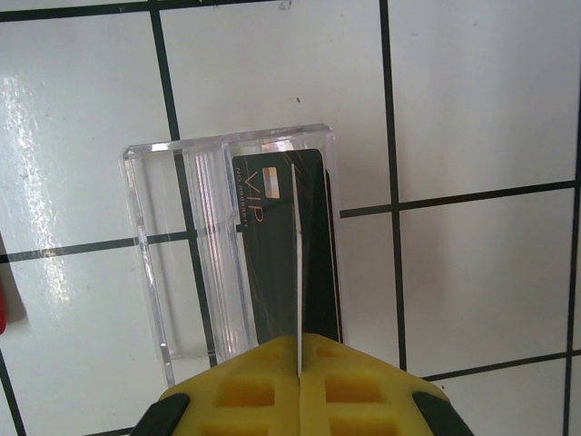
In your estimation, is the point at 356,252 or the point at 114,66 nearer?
the point at 114,66

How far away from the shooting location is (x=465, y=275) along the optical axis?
190mm

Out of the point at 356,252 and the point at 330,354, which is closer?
the point at 330,354

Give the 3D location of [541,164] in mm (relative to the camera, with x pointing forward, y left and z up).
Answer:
(182, -129, 29)

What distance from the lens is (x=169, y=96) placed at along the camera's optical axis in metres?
0.157

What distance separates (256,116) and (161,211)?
0.062 meters

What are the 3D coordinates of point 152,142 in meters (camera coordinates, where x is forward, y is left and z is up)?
(0.160, 0.062, 0.036)

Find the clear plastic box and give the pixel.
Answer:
(172, 263)

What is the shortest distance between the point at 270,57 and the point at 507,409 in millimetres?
234

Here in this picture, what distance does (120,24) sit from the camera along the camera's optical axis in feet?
0.491

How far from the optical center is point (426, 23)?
16.3 cm

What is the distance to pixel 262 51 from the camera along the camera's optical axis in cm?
15.8

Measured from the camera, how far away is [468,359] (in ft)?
0.656

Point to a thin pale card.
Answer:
(296,263)

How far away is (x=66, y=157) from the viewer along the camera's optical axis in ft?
0.517

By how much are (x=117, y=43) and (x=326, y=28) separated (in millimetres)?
90

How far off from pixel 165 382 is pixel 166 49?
16.0 cm

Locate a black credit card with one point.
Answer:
(272, 245)

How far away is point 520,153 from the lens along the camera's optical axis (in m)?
0.180
